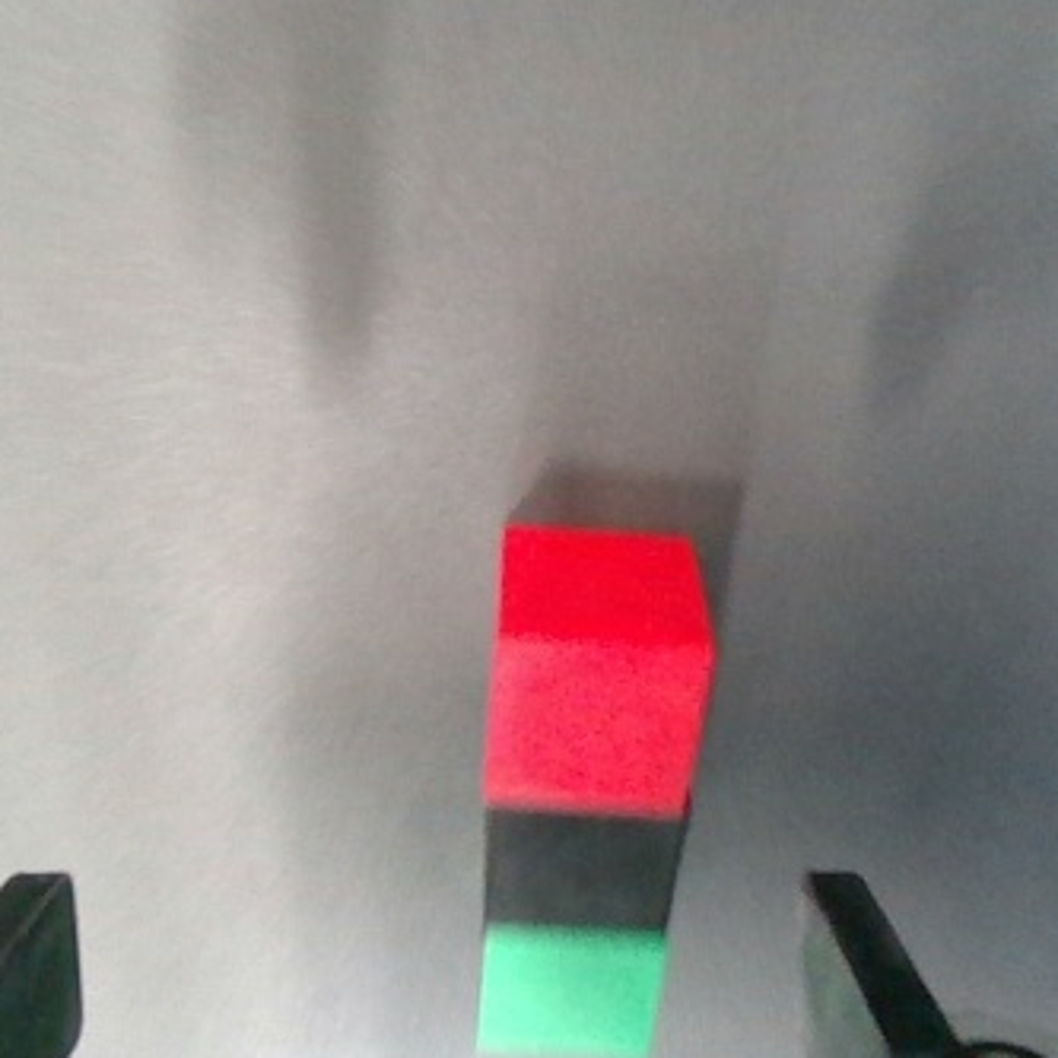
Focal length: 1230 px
(1) Need to know how long the red cube at x=602, y=646 is before moving on.
Solution: ~49 mm
(2) What does the red cube at x=602, y=646 measure across?
Solution: ~34 mm
(3) The green cube at x=567, y=996 is how far from the camera?
Solution: ~237 mm
(4) Between the green cube at x=567, y=996 and the red cube at x=602, y=646, how far is it?
Solution: ~85 mm
